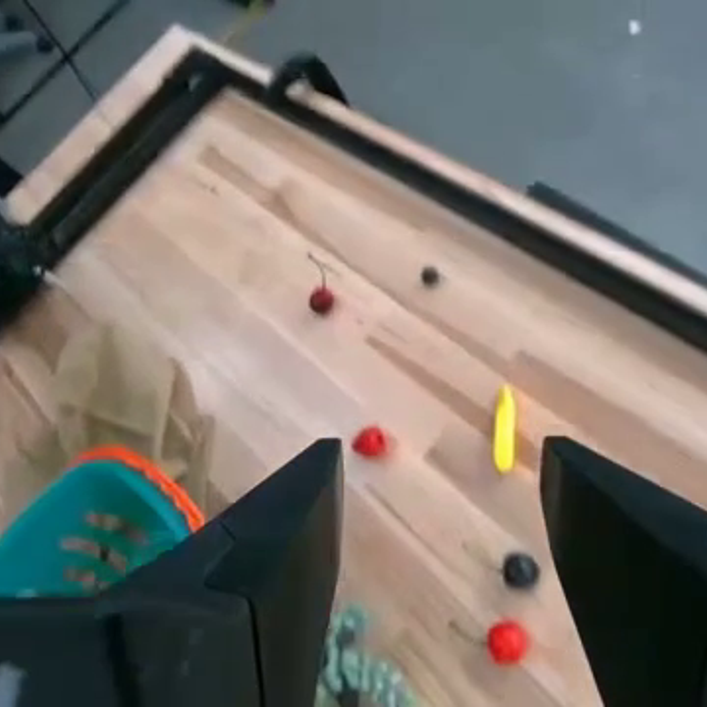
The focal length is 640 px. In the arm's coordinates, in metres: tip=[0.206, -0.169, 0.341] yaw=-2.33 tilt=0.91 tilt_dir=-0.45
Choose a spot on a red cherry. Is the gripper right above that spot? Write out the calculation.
Red cherry: at (505, 637)
Going straight down, the gripper lands at: (605, 632)
Error right in the picture ~ -0.061 m
Error up in the picture ~ -0.003 m
Picture right, in the arm's axes = (cos(yaw), sin(yaw)) = (cos(-2.33), sin(-2.33)) = (-0.688, -0.725)
Picture up, in the arm's axes = (-sin(yaw), cos(yaw)) = (0.725, -0.688)
Move = error right * picture right + error up * picture up = -0.061 * (-0.688, -0.725) + (-0.003) * (0.725, -0.688) = (0.040, 0.046) m
Goal = tip + move = (0.206, -0.169) + (0.040, 0.046) = (0.246, -0.123) m
Distance to move = sqrt(0.040**2 + 0.046**2) = 0.061 m
Lined up (within 0.02 m)? 0.061 >= 0.02, so no
